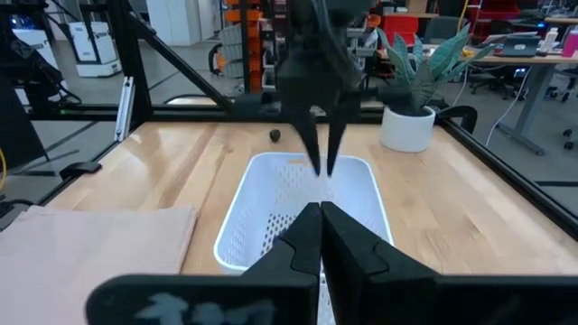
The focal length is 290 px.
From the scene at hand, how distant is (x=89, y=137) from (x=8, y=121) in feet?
2.320

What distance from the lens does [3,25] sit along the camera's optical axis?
0.621 m

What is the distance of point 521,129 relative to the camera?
3.107m

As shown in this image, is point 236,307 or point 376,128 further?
point 376,128

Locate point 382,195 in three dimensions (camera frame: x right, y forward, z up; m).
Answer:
(0.147, 0.470, -0.049)

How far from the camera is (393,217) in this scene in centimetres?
42.3

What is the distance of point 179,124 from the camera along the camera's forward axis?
727 millimetres

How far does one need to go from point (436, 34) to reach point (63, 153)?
4.226m

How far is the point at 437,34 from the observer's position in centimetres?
361.1

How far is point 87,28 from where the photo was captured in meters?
4.132

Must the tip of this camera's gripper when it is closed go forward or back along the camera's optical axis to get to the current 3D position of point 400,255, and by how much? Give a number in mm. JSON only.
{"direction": "back", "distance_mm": 44}

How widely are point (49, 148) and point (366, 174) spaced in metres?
3.143

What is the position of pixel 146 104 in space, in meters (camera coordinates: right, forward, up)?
(-0.358, 0.720, 0.150)

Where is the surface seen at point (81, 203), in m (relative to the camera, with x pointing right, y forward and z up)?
(-0.317, 0.437, -0.059)

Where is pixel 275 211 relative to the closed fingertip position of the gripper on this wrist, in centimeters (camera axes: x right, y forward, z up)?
(-3.4, 31.0, -4.9)

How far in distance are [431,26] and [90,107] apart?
3.906 m

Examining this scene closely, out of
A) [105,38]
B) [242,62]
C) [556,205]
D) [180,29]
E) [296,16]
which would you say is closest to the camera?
[296,16]

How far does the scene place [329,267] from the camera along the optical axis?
0.087 m

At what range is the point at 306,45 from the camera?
0.260 m

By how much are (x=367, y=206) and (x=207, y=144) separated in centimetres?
40.4

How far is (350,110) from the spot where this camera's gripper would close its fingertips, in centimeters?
21.1

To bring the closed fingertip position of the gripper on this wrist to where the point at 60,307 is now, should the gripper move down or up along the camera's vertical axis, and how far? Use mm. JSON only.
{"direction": "down", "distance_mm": 123}

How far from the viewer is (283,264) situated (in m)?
0.061

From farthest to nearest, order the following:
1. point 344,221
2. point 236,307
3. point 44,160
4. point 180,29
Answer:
point 180,29
point 44,160
point 344,221
point 236,307

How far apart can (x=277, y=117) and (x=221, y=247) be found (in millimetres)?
512

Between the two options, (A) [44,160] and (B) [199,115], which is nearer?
(B) [199,115]

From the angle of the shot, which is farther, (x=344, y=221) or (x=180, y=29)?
(x=180, y=29)
